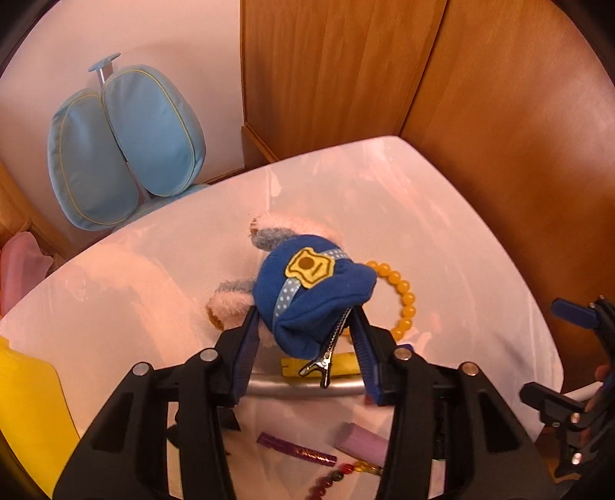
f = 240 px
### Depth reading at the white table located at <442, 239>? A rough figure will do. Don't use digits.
Two hundred thirty-one millimetres

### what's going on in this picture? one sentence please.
a black gripper is holding a plush item with a blue cap and a metal clip above a table with beaded bracelets and other small things on it.

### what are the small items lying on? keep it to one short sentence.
they're on a pale, pinkish-white table with a rounded corner.

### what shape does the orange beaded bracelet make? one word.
circle

